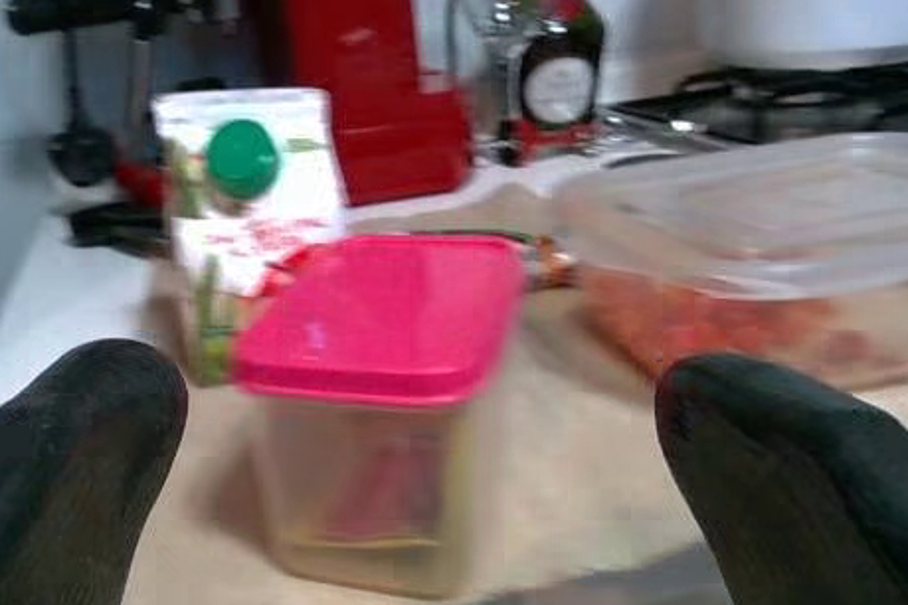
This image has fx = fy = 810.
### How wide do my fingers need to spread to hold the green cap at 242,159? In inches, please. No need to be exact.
1 in

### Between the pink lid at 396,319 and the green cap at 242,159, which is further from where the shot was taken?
The green cap

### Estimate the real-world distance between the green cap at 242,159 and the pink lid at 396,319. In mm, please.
109 mm

